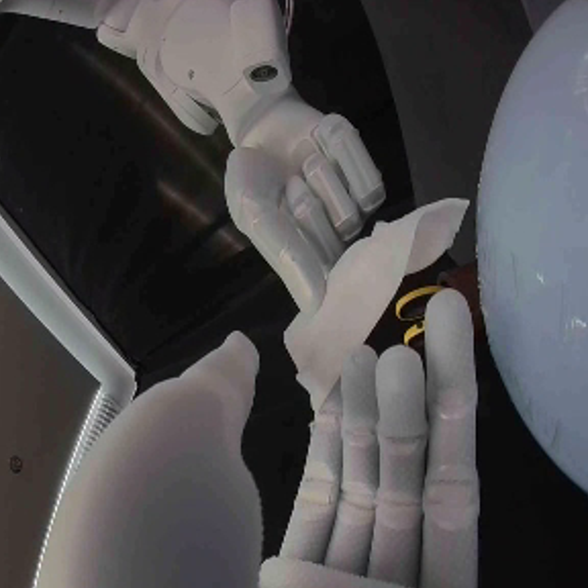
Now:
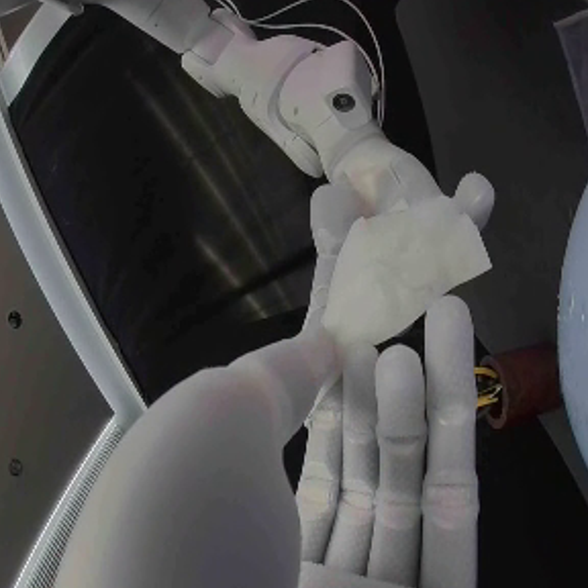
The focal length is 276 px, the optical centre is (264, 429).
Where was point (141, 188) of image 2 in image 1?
[89, 154]
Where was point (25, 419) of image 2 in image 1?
[16, 415]
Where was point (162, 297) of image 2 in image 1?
[128, 256]
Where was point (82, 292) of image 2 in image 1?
[49, 274]
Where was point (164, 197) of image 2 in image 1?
[113, 156]
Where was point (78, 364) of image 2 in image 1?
[57, 345]
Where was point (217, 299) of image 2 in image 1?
[188, 241]
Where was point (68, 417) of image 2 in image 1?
[57, 399]
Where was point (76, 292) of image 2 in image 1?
[43, 276]
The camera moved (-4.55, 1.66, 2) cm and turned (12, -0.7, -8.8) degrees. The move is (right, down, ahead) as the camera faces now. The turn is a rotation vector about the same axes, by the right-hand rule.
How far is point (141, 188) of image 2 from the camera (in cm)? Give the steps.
Match in image 1: (89, 154)
Lens distortion: too large to triangulate
Depth ≈ 98.4 cm
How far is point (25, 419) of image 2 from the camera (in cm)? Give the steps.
Match in image 1: (16, 415)
Lens distortion: too large to triangulate
Depth ≈ 96.6 cm
